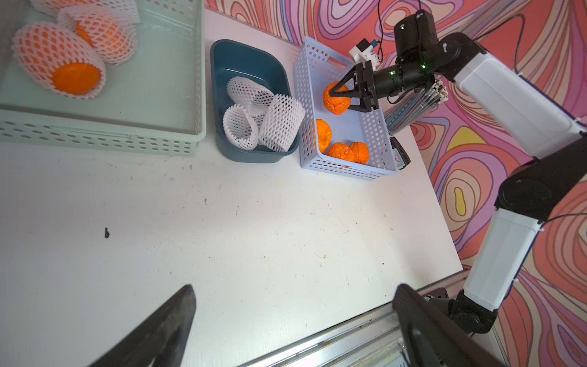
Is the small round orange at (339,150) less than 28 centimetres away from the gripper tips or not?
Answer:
nope
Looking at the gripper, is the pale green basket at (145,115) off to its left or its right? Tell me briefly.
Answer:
The pale green basket? left.
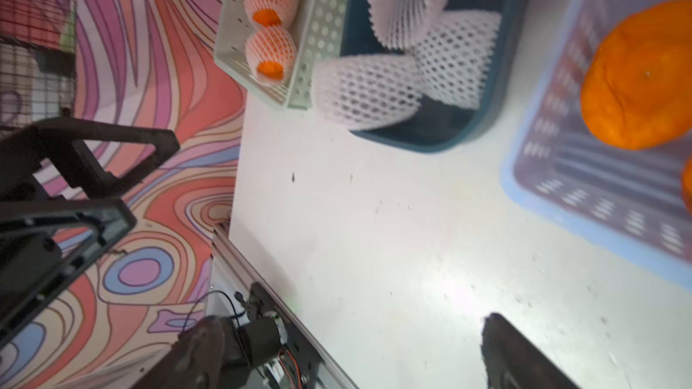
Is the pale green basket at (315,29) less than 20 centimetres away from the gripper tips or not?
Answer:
nope
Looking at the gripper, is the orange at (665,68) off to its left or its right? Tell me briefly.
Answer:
The orange at (665,68)? right.
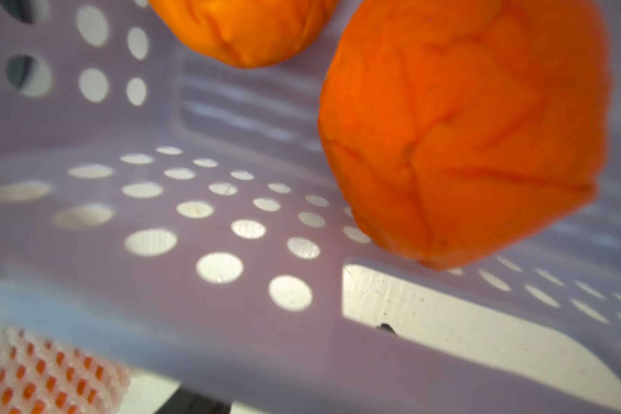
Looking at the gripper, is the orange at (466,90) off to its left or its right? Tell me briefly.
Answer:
The orange at (466,90)? right.
